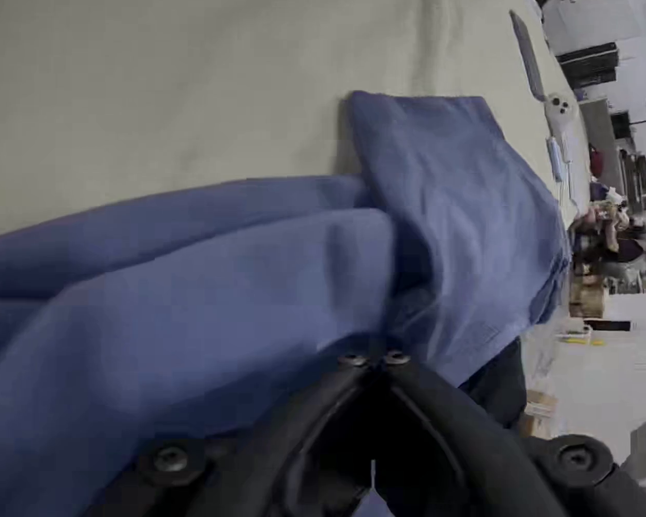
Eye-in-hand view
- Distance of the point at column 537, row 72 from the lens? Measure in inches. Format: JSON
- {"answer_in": 13.8}
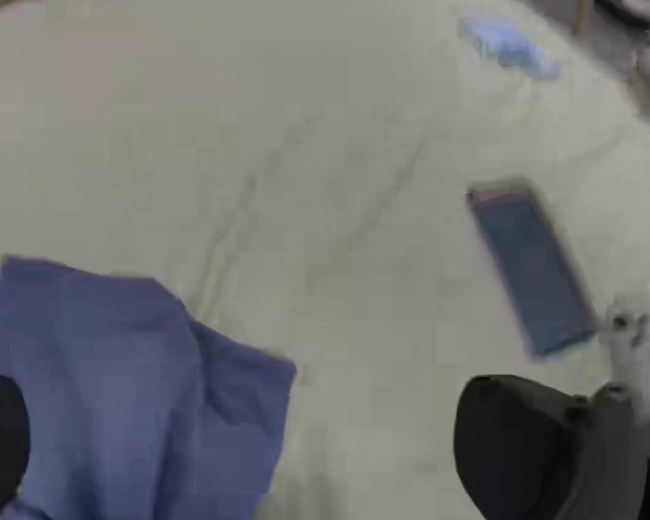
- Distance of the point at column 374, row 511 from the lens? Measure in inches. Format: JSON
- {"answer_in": 8.4}
